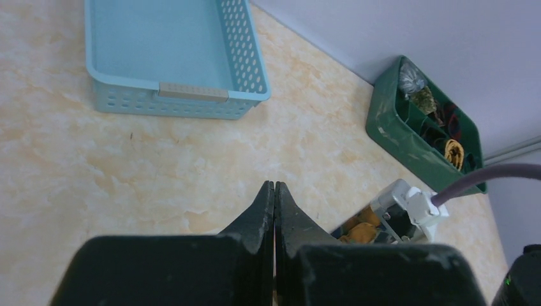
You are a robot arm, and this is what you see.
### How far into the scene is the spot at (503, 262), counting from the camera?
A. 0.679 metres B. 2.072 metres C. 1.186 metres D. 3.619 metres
A

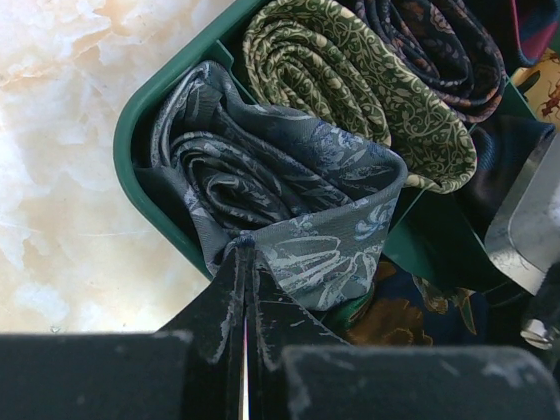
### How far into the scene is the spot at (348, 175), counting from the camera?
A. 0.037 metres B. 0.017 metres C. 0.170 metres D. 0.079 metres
C

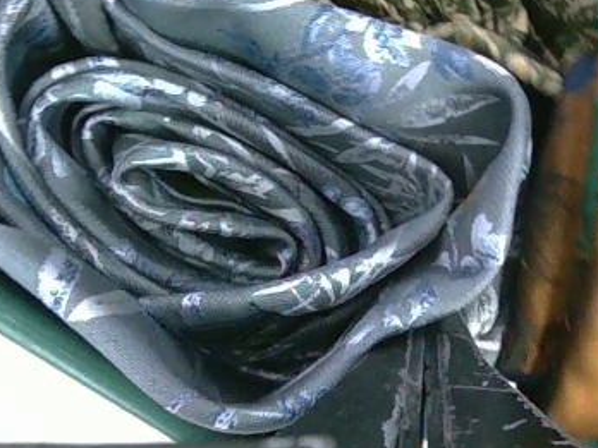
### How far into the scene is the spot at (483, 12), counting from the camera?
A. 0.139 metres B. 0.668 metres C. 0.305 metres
A

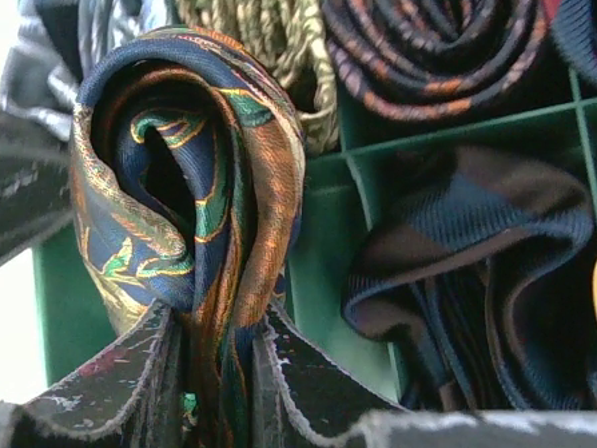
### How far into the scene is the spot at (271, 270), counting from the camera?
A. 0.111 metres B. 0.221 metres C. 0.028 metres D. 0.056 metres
A

